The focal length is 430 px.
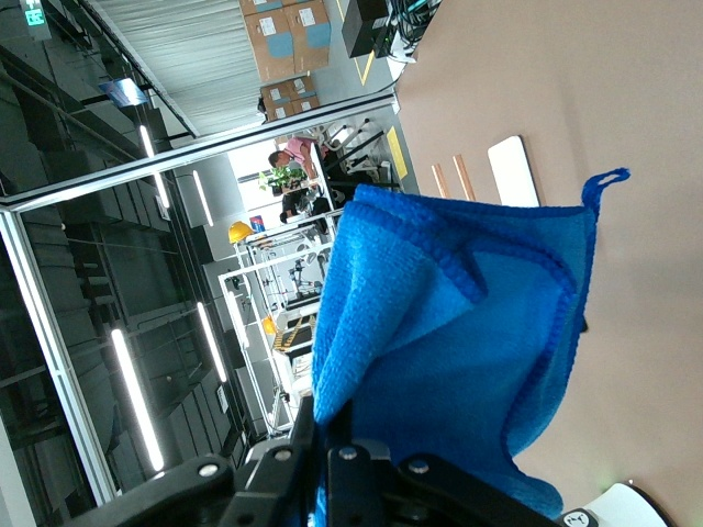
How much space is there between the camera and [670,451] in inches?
23.45

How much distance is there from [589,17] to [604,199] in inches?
9.03

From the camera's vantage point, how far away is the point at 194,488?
0.10m

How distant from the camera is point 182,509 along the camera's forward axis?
9.9 centimetres

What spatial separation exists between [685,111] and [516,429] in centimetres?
44.4

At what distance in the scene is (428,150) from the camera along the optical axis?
3.830 ft

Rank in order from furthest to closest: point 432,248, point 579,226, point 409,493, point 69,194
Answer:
point 69,194 → point 579,226 → point 432,248 → point 409,493

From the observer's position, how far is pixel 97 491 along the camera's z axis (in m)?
1.22

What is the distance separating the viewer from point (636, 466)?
2.232ft

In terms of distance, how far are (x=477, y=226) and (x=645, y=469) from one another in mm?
742

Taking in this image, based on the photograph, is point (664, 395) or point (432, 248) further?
point (664, 395)

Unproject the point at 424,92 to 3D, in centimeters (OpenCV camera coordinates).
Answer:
(17.8, -43.7, 107.3)

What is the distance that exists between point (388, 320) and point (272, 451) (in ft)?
0.17

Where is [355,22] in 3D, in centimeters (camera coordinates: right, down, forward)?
(0.3, -60.8, 105.6)

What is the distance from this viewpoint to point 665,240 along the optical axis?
501mm

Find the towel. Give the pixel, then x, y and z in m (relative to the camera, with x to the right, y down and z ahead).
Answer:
[461, 328], at (0.039, 0.023, 0.153)

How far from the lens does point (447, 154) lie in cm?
104.7

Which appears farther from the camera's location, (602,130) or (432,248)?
(602,130)
